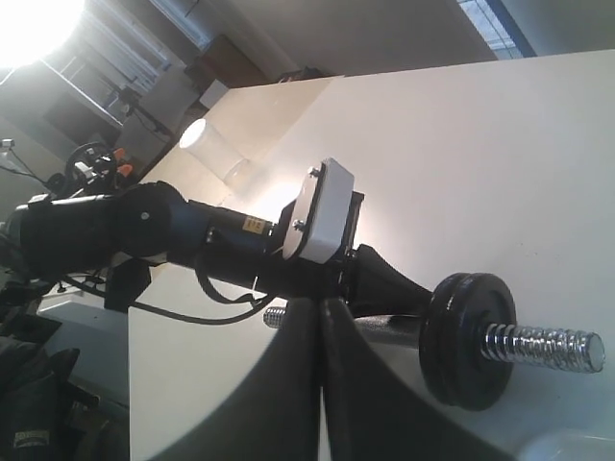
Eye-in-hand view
- Order the spot at column 439, row 264 and the spot at column 312, row 217 by distance to the camera: which is closest? Tell me briefly.
- The spot at column 312, row 217, it seems.
- From where the camera sits, does the spot at column 531, row 405 lie nearer than the spot at column 457, row 24?
- yes
- Compute the depth of the spot at column 592, row 294 in camera coordinates. Tell me briefly.
- It's 0.333 m away.
- Let me know the depth of the spot at column 449, row 47. Tell me briefly.
- Approximately 1.360 m.
- Distance from the spot at column 449, row 47 to the spot at column 457, row 24? Tell me briefly.
- roughly 0.125 m
